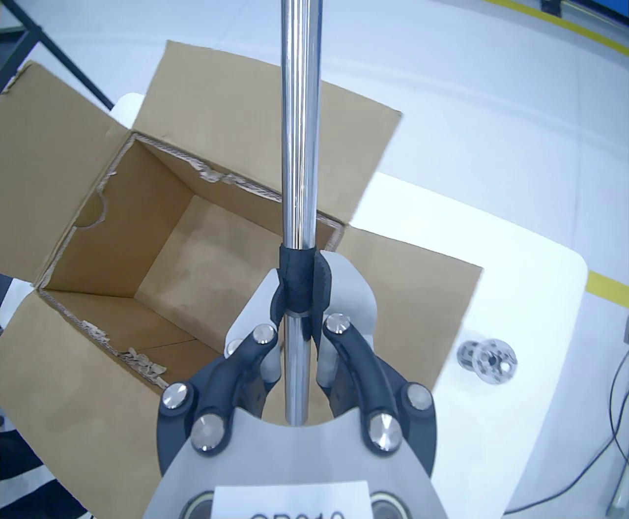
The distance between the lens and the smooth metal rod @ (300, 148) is 10.0 centimeters.
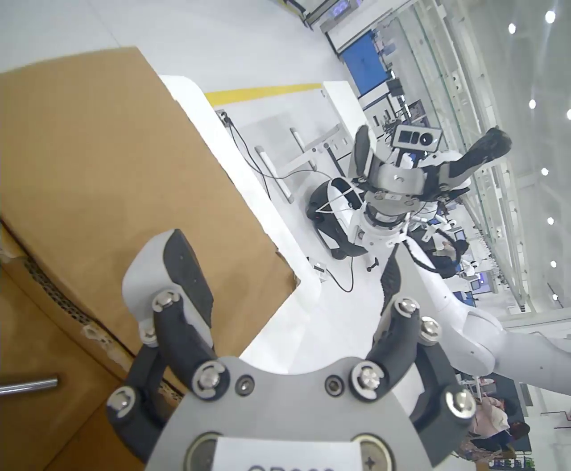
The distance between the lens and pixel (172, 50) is 124.9 centimeters.
